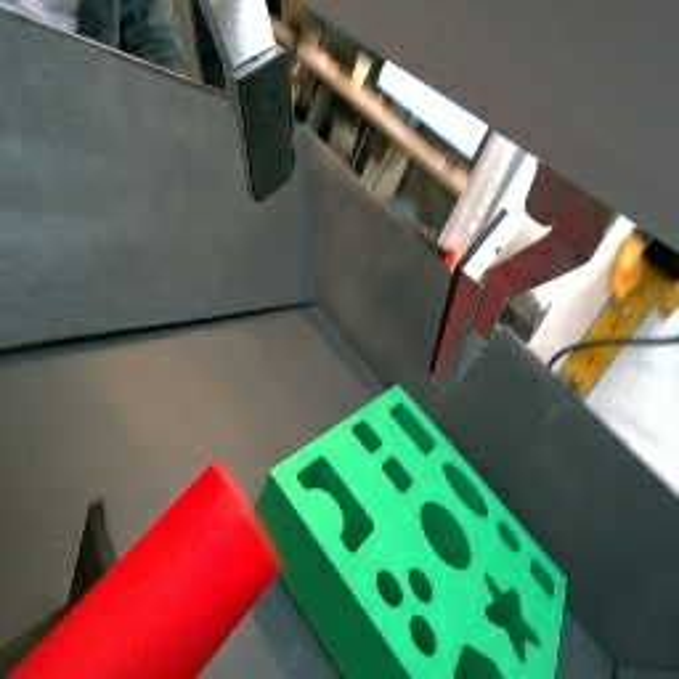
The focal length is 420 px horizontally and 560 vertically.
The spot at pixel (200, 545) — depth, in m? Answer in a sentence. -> The spot at pixel (200, 545) has a depth from the camera of 0.165 m.
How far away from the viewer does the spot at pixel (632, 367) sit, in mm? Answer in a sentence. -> The spot at pixel (632, 367) is at a depth of 506 mm.
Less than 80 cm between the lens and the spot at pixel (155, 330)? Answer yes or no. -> Yes
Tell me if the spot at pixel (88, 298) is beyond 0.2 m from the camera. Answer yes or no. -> Yes
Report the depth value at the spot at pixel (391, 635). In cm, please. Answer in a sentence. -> The camera sees the spot at pixel (391, 635) at a depth of 27.3 cm.
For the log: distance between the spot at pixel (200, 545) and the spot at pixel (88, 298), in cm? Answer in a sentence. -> The real-world distance between the spot at pixel (200, 545) and the spot at pixel (88, 298) is approximately 27.4 cm.
